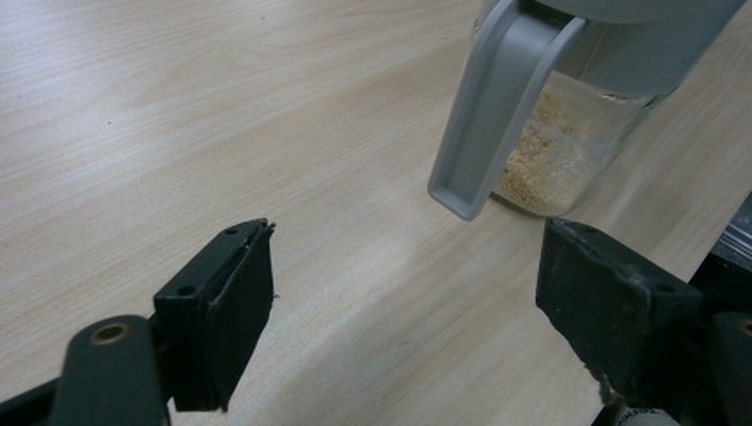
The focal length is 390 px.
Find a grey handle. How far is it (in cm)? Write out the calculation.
Location: (520, 43)
Opposite edges: (461, 84), (526, 120)
Span in pixels = √((526 - 461)² + (120 - 84)²) = 74 px
Actual span ≈ 2.2 cm
Distance = focal length × actual span / span in pixels = 390 × 2.2 / 74 = 11.6 cm
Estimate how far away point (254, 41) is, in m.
0.244
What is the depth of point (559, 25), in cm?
10.4
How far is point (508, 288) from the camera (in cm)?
15.3
